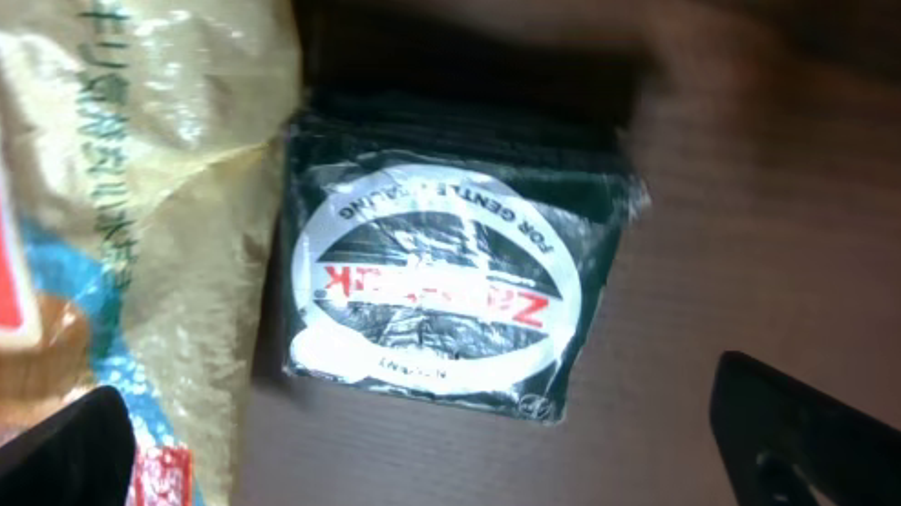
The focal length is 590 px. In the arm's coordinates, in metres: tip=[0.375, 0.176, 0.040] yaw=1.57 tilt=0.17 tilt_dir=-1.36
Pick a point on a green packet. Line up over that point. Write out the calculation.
Green packet: at (463, 205)
Where the gripper would land: (424, 320)
Error right in the picture: about 0.007 m
Error up in the picture: about 0.027 m
Picture right, in the arm's axes = (cos(yaw), sin(yaw)) = (cos(1.57), sin(1.57)) = (0.001, 1.000)
Picture up, in the arm's axes = (-sin(yaw), cos(yaw)) = (-1.000, 0.001)
Move = error right * picture right + error up * picture up = 0.007 * (0.001, 1.000) + 0.027 * (-1.000, 0.001) = (-0.027, 0.007) m
New position = tip + move = (0.375, 0.176) + (-0.027, 0.007) = (0.348, 0.183) m
Distance to move = sqrt((-0.027)^2 + 0.007^2) = 0.028 m
Lined up to begin with (within 0.02 m)? 0.028 >= 0.02, so no
